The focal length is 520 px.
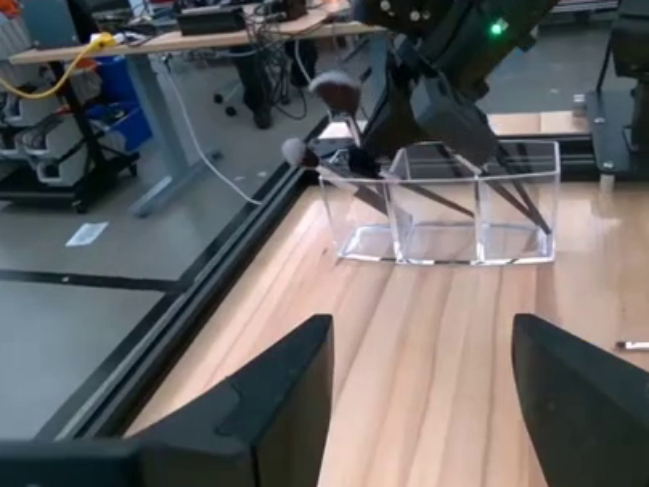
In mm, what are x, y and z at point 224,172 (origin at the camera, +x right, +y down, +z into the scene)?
(-522, -373, 2828)

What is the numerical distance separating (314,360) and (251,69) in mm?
3239

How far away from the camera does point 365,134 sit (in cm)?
38.0

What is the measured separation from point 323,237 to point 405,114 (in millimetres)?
171

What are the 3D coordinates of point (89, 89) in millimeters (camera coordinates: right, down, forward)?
(-1224, -809, 2868)

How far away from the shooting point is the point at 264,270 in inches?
18.35

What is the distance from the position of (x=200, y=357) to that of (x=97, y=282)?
6.556 ft

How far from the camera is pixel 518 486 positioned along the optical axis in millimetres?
252

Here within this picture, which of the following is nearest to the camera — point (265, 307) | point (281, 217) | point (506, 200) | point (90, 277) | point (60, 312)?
point (506, 200)

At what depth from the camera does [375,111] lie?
0.368 m

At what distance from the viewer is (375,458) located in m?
0.285

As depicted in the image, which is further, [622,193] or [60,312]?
[60,312]

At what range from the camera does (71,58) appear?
7.081ft

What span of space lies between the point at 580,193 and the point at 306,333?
44.0 centimetres

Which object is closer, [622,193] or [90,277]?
[622,193]

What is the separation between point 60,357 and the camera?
72.42 inches

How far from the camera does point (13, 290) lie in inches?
89.77

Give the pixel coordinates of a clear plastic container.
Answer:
(447, 216)
